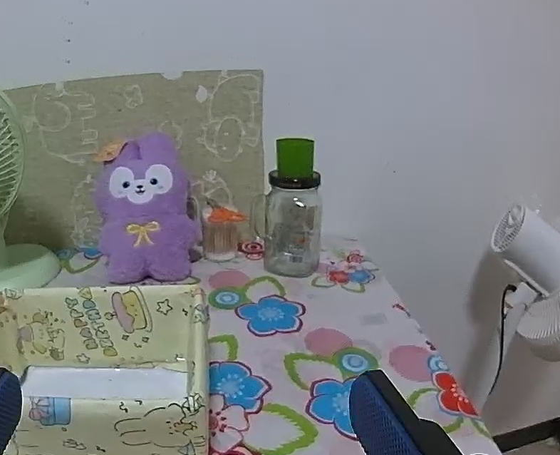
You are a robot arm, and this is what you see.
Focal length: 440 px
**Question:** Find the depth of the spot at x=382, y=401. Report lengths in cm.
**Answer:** roughly 10 cm

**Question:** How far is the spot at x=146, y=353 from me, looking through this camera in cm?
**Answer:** roughly 39 cm

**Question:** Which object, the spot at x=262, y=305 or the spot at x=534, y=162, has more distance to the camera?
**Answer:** the spot at x=534, y=162

